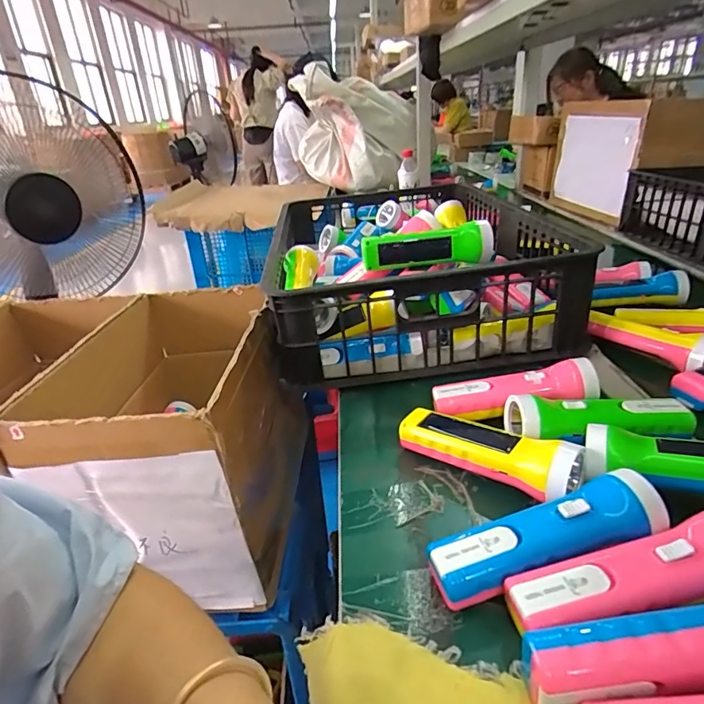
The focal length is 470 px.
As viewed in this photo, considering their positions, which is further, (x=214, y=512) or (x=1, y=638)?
(x=214, y=512)

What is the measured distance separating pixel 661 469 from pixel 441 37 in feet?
4.202

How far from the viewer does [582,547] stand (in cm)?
31.7

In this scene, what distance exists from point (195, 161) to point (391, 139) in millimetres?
912

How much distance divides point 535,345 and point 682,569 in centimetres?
33.6

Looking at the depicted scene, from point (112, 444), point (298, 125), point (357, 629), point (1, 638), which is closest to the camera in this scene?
point (1, 638)

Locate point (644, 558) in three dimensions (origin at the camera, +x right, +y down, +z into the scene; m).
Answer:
(0.184, 0.130, 0.297)

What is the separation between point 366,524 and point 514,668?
14.9cm

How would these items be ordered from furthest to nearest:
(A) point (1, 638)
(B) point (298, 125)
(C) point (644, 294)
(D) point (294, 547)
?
(B) point (298, 125) > (C) point (644, 294) > (D) point (294, 547) > (A) point (1, 638)

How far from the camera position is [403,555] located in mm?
368

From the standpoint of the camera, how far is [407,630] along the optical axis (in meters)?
0.313

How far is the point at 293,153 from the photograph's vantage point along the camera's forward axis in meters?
2.309

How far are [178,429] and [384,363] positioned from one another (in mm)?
261

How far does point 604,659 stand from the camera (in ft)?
0.808

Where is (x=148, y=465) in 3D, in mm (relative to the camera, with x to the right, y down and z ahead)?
(-187, 104, 436)

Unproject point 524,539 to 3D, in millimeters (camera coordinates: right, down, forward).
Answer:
(118, 128, 325)

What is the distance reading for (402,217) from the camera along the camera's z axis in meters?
0.913

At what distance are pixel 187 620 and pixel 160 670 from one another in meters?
0.037

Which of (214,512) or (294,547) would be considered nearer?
(214,512)

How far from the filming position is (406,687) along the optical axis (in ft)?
0.911

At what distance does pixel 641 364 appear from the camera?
23.48 inches

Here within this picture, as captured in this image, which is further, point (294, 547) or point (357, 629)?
point (294, 547)

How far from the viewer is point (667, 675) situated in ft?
0.793
